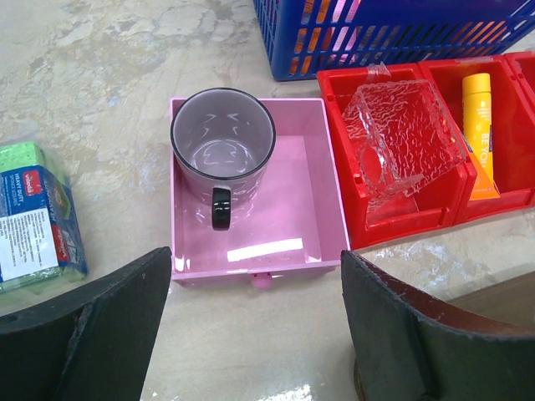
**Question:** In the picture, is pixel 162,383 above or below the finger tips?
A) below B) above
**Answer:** A

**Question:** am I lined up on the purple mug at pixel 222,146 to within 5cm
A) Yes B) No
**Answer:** B

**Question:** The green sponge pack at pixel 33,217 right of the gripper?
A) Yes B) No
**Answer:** B

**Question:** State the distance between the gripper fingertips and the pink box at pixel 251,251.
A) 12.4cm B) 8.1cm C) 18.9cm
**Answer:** C

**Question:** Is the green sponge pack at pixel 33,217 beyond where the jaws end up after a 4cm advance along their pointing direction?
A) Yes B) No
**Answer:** A

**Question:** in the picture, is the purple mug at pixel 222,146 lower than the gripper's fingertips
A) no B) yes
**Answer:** A

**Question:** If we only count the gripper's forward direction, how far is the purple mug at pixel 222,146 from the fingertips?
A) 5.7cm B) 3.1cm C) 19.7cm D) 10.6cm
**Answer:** C

